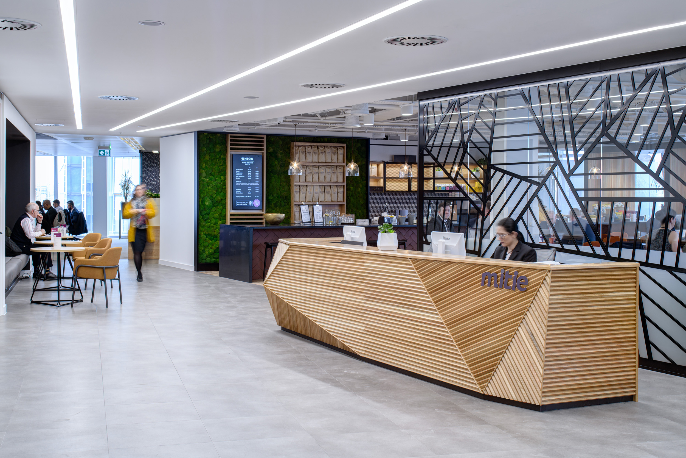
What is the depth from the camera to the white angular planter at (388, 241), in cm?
593.4
